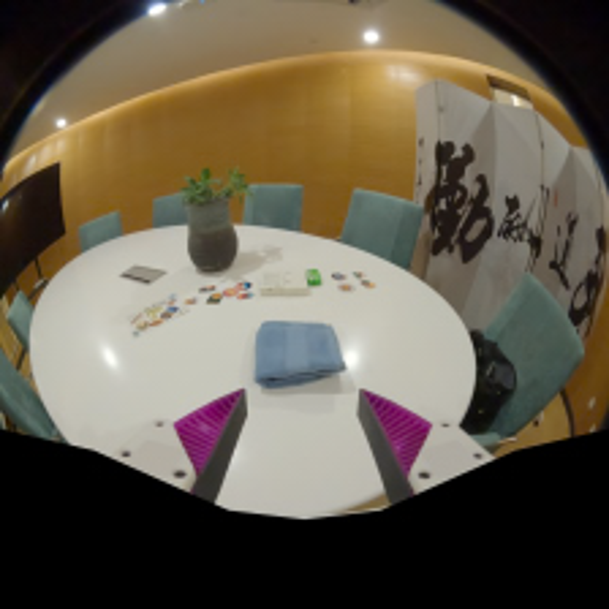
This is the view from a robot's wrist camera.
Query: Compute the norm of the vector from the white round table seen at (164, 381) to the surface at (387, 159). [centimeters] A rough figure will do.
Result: 262 cm
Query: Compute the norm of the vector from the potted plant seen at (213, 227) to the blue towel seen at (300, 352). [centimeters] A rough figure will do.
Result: 57 cm
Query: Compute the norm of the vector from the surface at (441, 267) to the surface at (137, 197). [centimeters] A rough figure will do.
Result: 371 cm
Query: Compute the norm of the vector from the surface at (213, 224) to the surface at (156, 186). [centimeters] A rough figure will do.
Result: 279 cm
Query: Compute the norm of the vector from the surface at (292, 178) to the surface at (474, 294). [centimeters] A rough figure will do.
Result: 243 cm
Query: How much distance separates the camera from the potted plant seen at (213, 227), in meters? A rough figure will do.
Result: 0.78 m
